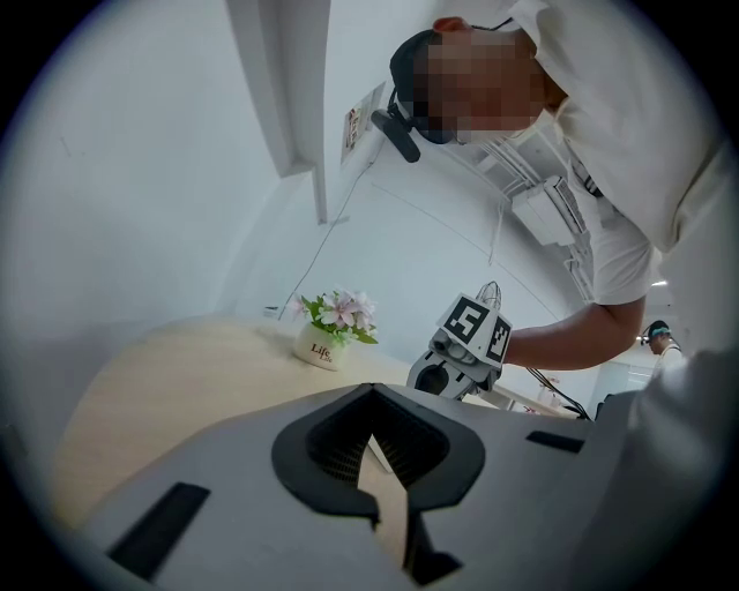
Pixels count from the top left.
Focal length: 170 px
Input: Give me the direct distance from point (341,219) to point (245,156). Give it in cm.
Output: 111.5
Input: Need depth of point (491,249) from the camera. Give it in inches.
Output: 82.1
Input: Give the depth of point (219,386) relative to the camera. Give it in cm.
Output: 15.2
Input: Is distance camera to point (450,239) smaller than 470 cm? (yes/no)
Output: yes
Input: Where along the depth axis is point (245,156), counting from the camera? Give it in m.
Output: 0.497
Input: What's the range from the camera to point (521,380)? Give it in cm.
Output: 185.3
